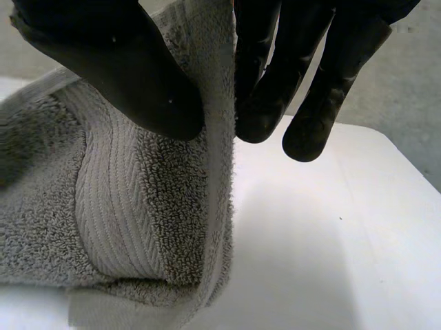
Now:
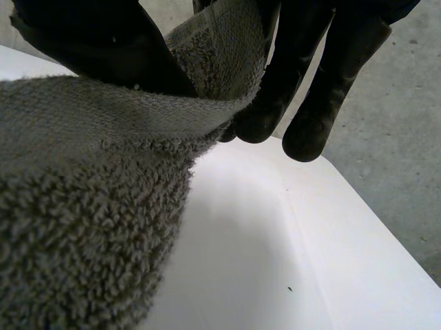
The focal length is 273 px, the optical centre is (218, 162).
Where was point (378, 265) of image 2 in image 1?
[411, 207]
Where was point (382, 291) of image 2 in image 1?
[409, 220]
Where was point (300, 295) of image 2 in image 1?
[348, 221]
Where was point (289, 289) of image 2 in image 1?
[341, 219]
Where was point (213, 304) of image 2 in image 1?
[299, 225]
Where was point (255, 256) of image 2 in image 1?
[320, 205]
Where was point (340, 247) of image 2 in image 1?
[381, 198]
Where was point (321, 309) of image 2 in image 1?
[361, 227]
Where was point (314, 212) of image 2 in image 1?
[363, 178]
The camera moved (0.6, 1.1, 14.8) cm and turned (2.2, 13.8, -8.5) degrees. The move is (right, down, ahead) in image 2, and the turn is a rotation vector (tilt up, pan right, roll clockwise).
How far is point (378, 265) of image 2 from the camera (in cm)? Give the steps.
Same point in image 1: (411, 207)
Lens distortion: small
Corrected for the turn = (411, 207) rotated by (-2.2, -13.8, 8.5) degrees = (319, 232)
Disparity in x = 319 - 378 = -59 px
Pixels from centre = 319 - 218 = 101 px
Depth = (focal length · move right - pixels from centre · move ahead) / disparity = (273 · 0.6 - 101 · 14.8) / (-59) = (163.8 - 1494.8) / (-59) = -1331 / (-59) = 22.6 cm
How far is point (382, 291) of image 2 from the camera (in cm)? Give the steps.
Same point in image 1: (409, 220)
Lens distortion: small
Corrected for the turn = (409, 220) rotated by (-2.2, -13.8, 8.5) degrees = (316, 244)
Disparity in x = 316 - 382 = -66 px
Pixels from centre = 316 - 218 = 98 px
Depth = (focal length · move right - pixels from centre · move ahead) / disparity = (273 · 0.6 - 98 · 14.8) / (-66) = (163.8 - 1450.4) / (-66) = -1286.6 / (-66) = 19.5 cm
